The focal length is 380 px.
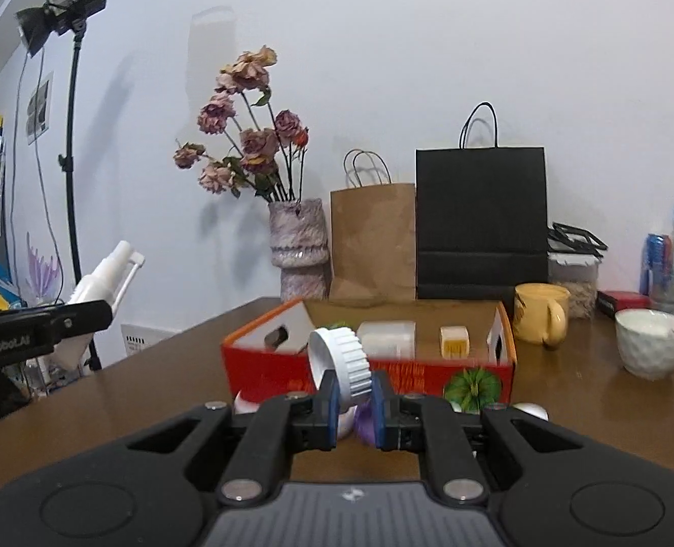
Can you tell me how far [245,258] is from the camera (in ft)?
3.423

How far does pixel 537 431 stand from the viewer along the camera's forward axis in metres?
0.074

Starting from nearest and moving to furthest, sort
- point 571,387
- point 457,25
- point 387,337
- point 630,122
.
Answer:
point 571,387
point 387,337
point 630,122
point 457,25

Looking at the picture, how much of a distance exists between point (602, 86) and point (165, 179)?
125.5 centimetres

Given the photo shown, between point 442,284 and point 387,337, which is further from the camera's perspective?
point 442,284

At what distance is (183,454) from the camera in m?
0.064

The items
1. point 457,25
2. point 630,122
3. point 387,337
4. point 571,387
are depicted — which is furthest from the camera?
point 457,25

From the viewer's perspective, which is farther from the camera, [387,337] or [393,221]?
[393,221]

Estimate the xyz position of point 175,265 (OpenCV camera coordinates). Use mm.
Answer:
(-533, -31, 1169)

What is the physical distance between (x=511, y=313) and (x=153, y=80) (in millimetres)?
1309

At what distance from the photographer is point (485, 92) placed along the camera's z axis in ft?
2.322

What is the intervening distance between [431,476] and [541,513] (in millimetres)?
22

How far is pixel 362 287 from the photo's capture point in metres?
0.824

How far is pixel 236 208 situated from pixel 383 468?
0.872 metres

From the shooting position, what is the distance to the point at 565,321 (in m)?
0.475

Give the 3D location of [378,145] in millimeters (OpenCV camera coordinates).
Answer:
(92, -295, 832)

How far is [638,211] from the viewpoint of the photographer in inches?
24.17

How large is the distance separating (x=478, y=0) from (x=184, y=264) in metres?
1.122

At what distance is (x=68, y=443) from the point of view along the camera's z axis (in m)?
0.322

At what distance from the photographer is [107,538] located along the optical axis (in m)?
0.037

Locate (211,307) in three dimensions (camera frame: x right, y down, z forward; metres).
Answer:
(-0.394, 0.104, 1.136)

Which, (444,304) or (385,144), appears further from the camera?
(385,144)

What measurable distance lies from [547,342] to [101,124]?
1657 millimetres
